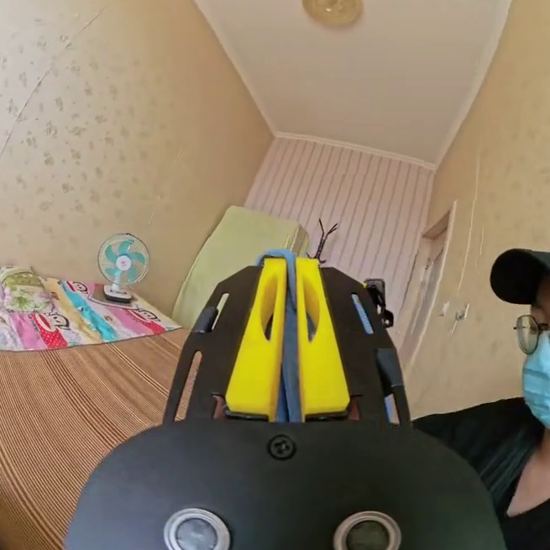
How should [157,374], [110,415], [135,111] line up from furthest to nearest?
[135,111], [157,374], [110,415]

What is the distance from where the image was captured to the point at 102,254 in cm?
134.9

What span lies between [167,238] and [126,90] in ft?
4.122

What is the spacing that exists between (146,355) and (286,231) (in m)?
1.615

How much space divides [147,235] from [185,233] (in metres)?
0.413

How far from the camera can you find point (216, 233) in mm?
2367

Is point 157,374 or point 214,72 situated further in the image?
point 214,72

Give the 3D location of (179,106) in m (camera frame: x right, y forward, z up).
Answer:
(-0.827, 1.591, 1.379)

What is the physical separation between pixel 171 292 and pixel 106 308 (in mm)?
949

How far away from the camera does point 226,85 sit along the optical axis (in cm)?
186.1

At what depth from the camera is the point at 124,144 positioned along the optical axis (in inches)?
53.97

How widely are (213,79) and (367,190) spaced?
1933mm

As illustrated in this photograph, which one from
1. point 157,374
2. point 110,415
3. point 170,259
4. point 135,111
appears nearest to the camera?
point 110,415

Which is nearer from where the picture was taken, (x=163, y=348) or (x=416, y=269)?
(x=163, y=348)

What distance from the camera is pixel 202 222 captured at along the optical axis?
229.5 cm

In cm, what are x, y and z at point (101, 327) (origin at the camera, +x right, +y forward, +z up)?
(-91.3, 105.2, -28.0)

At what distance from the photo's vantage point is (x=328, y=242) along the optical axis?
2399 millimetres

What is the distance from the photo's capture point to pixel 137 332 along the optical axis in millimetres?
1181

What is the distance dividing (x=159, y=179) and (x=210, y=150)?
61.1 centimetres

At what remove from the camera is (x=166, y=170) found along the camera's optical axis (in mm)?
1760

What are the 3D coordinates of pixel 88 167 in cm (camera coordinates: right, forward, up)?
(-126.8, 121.8, 69.0)

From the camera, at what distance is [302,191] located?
2.548m

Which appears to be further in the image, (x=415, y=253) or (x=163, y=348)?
(x=415, y=253)
